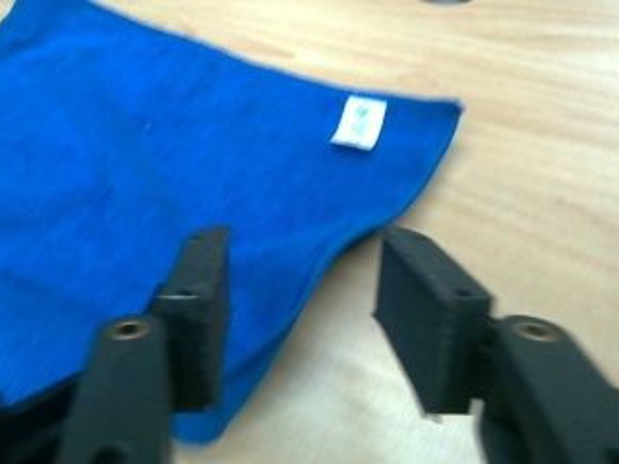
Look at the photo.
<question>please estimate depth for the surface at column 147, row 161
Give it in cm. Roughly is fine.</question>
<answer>21 cm.</answer>
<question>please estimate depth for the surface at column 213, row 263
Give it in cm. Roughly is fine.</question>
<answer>9 cm.</answer>
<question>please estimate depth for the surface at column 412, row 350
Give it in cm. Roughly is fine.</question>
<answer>9 cm.</answer>
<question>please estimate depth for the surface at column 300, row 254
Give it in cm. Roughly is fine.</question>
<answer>18 cm.</answer>
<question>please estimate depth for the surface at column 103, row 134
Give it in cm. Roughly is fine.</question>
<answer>22 cm.</answer>
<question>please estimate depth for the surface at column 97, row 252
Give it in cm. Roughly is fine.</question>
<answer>18 cm.</answer>
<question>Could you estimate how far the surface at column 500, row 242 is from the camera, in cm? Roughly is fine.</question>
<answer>I'd say 18 cm.</answer>
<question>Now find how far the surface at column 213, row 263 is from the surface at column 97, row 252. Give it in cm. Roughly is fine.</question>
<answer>About 12 cm.</answer>
